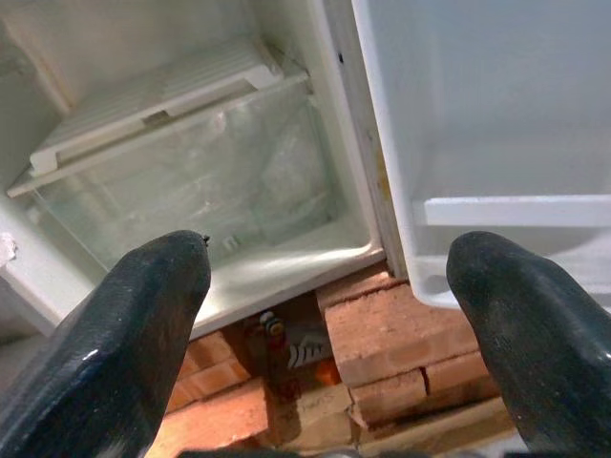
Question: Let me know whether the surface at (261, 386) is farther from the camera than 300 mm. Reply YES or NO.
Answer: YES.

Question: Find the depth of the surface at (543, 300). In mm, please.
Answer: 66 mm.

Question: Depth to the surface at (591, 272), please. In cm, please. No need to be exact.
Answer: 31 cm.

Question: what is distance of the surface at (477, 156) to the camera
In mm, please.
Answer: 349 mm.

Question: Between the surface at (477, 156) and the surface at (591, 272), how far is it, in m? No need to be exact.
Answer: 0.13 m.

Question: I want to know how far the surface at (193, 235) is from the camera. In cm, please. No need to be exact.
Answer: 9 cm.

